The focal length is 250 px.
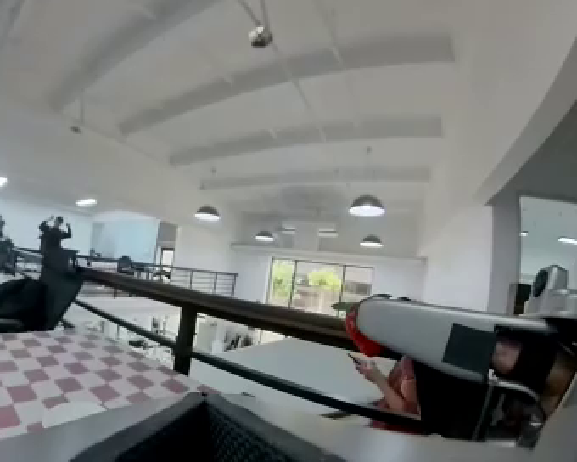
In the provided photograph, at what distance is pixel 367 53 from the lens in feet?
9.65

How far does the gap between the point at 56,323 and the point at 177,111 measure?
3777 millimetres

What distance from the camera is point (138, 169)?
177.46 inches

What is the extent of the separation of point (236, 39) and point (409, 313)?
347.5cm

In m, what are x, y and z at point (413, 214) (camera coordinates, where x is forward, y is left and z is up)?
(6.469, -3.045, 0.428)

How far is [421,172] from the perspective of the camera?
208.26 inches

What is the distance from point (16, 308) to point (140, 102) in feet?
12.69

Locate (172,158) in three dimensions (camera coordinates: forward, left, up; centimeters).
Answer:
(502.3, 236.0, 160.8)

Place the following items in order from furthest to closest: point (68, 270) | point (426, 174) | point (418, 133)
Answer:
point (426, 174) → point (418, 133) → point (68, 270)

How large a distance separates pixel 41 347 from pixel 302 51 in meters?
3.68

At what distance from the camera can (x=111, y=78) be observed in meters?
2.81

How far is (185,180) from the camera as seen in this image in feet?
18.37

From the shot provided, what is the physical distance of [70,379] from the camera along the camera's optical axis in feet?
1.49

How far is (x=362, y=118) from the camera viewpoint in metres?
4.17

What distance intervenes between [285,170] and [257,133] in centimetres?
118.9

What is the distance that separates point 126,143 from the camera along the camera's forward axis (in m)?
4.06

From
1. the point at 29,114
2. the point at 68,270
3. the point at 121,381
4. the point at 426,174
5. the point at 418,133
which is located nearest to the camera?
the point at 121,381

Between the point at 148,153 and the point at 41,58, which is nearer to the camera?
the point at 41,58

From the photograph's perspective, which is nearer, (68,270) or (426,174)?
(68,270)

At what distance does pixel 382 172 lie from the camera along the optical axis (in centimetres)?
536.1

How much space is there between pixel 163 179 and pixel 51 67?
3.14 m

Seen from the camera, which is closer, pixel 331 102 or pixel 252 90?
pixel 252 90

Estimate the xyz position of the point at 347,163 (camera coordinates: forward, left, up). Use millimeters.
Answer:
(5284, -1172, 1312)
